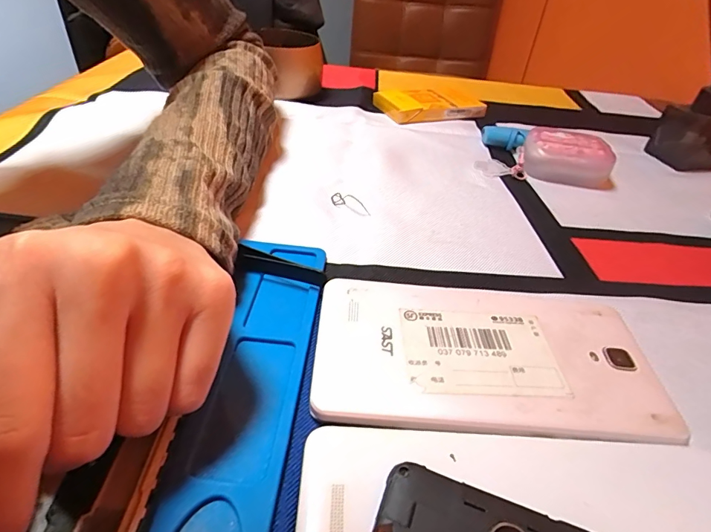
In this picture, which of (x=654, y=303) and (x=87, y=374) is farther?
(x=654, y=303)

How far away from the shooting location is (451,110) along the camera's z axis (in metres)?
0.42

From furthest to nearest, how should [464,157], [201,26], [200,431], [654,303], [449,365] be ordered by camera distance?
[464,157] → [201,26] → [654,303] → [449,365] → [200,431]

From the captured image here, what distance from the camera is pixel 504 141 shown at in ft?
1.26

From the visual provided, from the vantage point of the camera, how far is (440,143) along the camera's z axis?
1.263 feet

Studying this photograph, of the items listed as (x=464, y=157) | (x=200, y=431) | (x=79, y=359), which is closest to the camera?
(x=79, y=359)

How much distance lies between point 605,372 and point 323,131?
0.944 feet

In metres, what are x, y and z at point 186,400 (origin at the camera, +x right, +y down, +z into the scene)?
(-0.051, 0.041, 0.131)

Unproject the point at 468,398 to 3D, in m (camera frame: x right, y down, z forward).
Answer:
(0.043, 0.050, 0.163)

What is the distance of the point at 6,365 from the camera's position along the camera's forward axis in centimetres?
9.4

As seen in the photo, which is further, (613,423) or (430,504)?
(613,423)

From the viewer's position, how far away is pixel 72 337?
106 millimetres

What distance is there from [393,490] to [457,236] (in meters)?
0.17

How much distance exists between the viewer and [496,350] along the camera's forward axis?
180 mm

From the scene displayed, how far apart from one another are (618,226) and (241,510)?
28.4 centimetres

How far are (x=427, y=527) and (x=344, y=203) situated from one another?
200mm

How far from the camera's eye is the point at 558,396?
166 mm

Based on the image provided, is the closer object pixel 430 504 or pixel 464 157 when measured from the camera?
pixel 430 504

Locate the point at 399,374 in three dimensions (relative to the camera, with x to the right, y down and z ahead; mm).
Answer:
(17, 42, 168)

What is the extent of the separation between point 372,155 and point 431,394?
230 millimetres

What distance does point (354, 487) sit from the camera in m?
0.13

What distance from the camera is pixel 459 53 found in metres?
1.25
